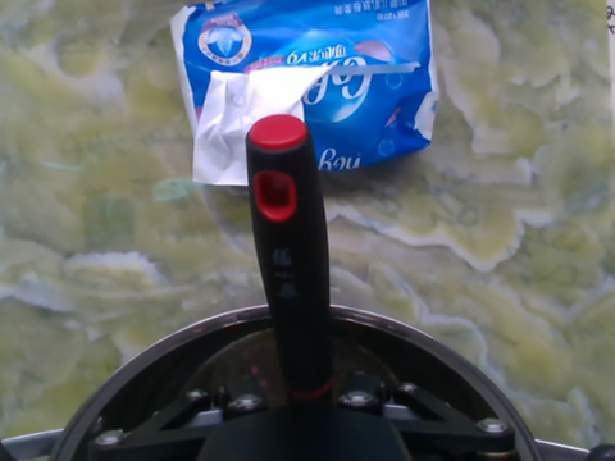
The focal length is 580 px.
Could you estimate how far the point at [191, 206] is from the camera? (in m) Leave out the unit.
0.371

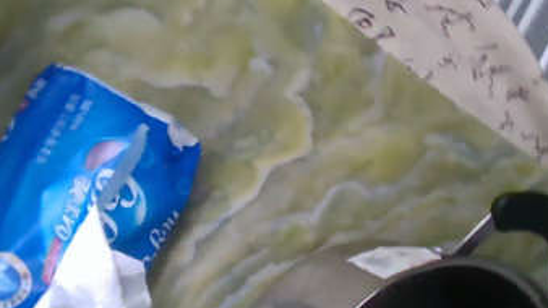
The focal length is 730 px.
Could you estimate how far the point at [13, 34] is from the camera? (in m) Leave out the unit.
0.415

